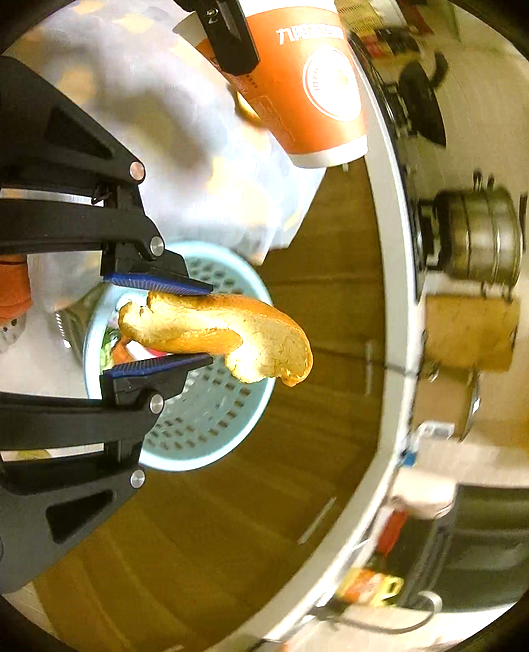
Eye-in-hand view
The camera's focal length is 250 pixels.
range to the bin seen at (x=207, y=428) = 34.4 cm
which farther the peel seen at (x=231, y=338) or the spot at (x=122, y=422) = The peel seen at (x=231, y=338)
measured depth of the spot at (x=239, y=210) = 23.4 cm
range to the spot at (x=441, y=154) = 60.9 cm
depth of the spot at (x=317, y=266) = 54.0 cm
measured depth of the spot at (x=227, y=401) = 38.3 cm
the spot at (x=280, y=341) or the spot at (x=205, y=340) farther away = The spot at (x=280, y=341)
